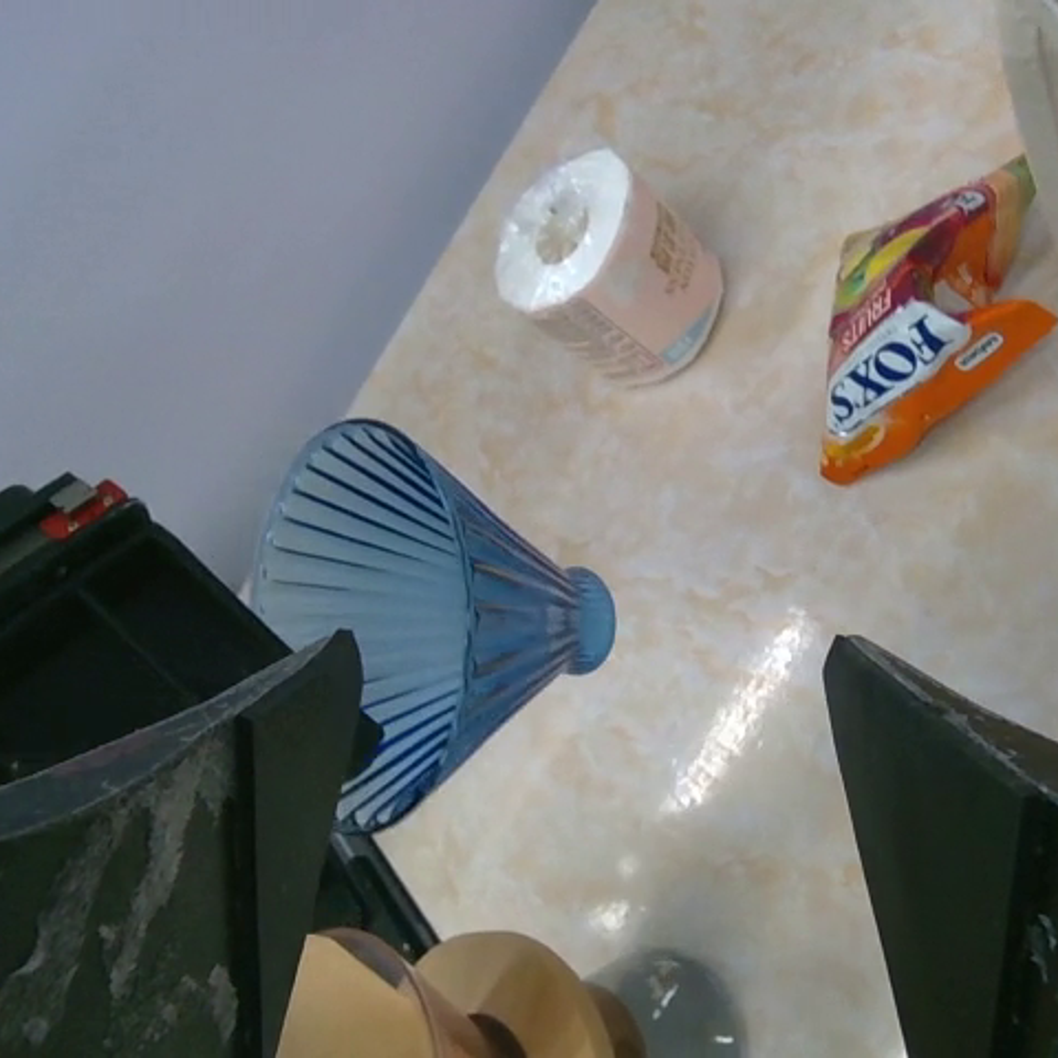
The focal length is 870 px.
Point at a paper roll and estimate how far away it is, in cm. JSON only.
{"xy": [602, 265], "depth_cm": 47.7}
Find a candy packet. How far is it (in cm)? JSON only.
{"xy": [920, 336], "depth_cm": 39.2}
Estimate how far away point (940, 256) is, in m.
0.41
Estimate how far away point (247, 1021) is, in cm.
10.3
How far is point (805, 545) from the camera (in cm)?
47.8
